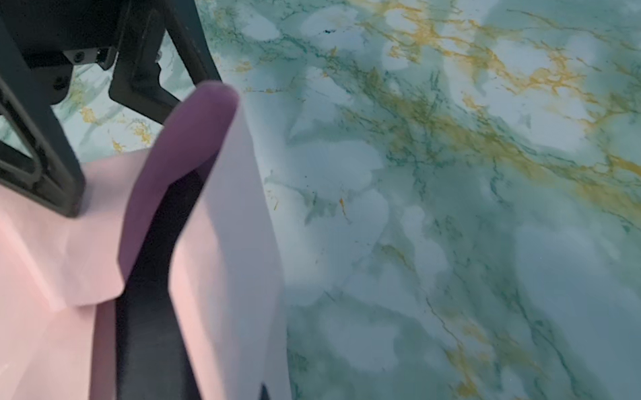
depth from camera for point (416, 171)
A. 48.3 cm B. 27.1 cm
B
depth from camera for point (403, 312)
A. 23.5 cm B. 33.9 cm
A
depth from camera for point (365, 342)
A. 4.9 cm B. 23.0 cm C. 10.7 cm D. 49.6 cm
B
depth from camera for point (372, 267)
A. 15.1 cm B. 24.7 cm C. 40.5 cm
B
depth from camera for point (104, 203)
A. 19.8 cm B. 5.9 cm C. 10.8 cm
C
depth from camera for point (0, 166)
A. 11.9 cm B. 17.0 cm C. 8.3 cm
A
